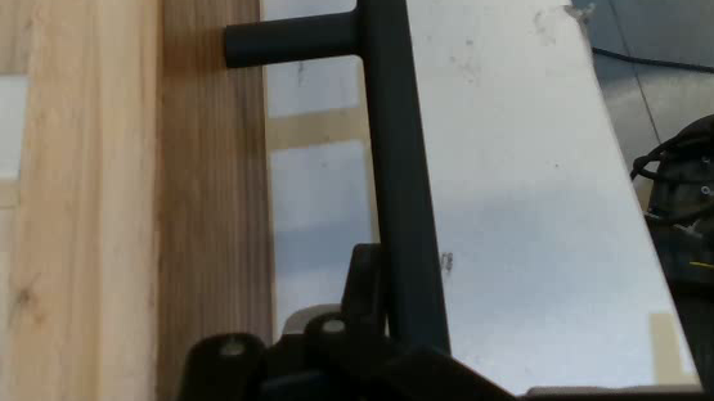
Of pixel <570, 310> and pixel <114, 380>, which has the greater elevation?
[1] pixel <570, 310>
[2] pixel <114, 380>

2

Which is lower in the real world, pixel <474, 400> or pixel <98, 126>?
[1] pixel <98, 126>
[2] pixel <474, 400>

1

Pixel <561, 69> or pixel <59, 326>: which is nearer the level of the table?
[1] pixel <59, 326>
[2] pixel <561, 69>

2

